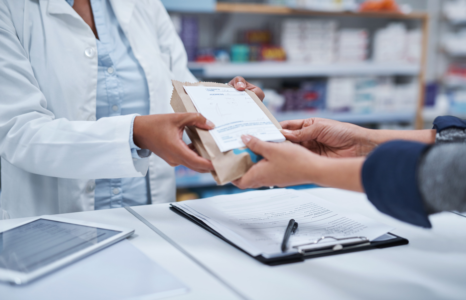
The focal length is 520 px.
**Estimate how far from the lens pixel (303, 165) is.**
674 millimetres.

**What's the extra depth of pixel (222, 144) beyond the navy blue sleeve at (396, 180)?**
127 millimetres.

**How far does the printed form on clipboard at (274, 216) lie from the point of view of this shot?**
766 millimetres.

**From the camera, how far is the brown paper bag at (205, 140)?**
712 millimetres.

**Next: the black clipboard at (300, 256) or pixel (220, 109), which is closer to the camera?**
The black clipboard at (300, 256).

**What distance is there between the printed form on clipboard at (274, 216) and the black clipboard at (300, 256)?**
126 millimetres.

